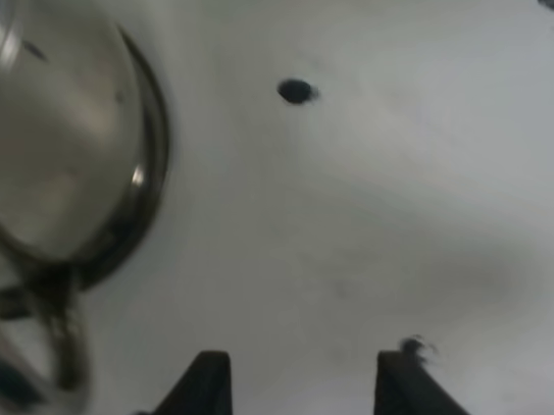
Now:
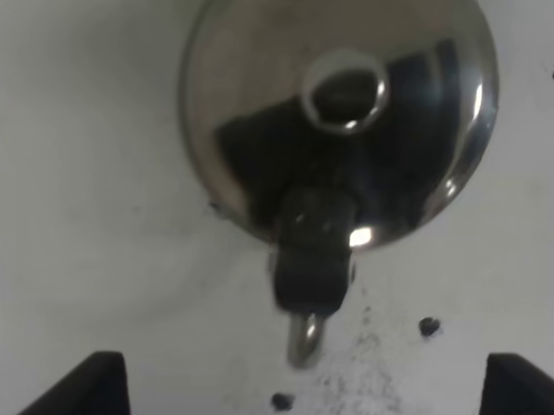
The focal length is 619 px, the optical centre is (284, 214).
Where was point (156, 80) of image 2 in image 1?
out of view
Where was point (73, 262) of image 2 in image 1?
out of view
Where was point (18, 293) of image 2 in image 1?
out of view
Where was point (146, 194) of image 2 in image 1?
out of view
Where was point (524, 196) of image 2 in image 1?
[250, 209]
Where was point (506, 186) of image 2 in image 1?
[227, 198]
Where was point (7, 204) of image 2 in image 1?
out of view
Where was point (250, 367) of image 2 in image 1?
out of view
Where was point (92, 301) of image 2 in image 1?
out of view
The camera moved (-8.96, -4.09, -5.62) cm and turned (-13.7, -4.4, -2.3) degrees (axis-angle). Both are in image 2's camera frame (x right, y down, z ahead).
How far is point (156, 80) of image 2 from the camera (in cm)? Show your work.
Match in image 1: out of view, so can't triangulate
Depth ~ 25.2 cm
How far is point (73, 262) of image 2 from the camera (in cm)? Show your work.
Match in image 1: out of view, so can't triangulate
Depth ~ 25.0 cm
